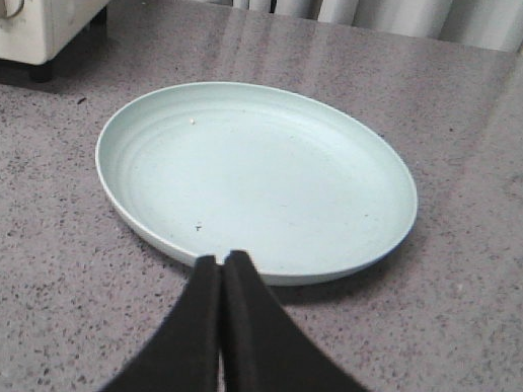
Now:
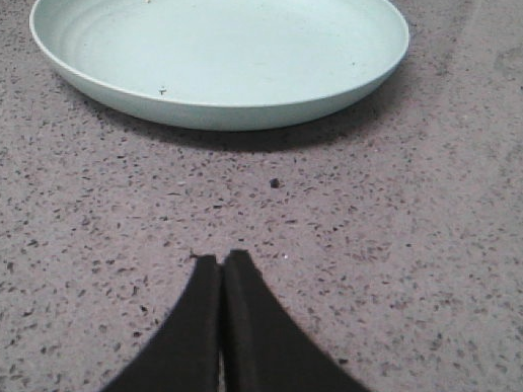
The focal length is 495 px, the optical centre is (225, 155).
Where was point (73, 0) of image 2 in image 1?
[130, 124]
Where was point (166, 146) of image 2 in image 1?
hidden
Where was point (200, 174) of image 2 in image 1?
hidden
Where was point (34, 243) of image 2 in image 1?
[83, 379]
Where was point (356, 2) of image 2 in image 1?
[375, 153]
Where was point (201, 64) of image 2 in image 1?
[233, 200]
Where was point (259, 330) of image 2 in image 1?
on the gripper
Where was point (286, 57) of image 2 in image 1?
[308, 200]
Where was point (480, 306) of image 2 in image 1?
out of view
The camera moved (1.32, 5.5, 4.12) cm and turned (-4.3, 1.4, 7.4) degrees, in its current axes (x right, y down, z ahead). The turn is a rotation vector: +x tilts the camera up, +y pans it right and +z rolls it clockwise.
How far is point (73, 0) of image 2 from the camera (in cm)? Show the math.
In image 1: (130, 124)
Lens distortion: small
Without the rotation = (130, 124) rotated by (4.3, -1.4, -7.4) degrees = (111, 100)
Disparity in y = 100 - 0 = 100 px
Pixels from centre = 100 - 155 = -55 px
Depth = (focal length * move down - pixels from centre * move ahead) / disparity = (495 * 5.5 - (-55) * 4.12) / 100 = (2722.5 - (-226.6)) / 100 = 2949.1 / 100 = 29.5 cm
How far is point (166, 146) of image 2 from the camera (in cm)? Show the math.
In image 1: hidden, so can't triangulate
Estimated depth ≈ 22.0 cm
